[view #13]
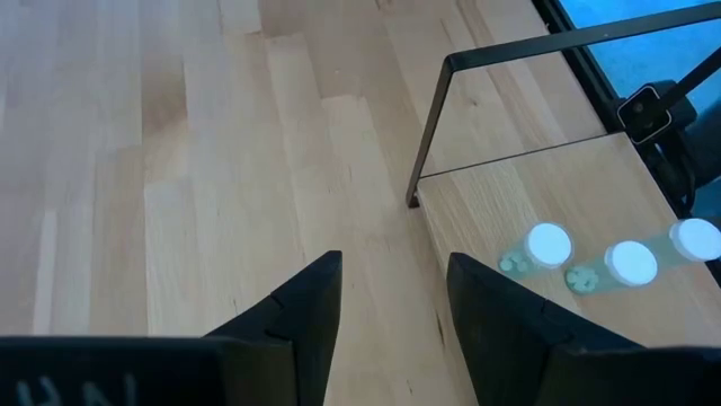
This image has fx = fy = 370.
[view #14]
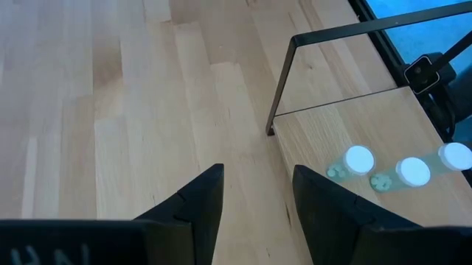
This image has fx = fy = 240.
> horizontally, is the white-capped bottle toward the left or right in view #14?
Right.
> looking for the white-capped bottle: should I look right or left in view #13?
Right.
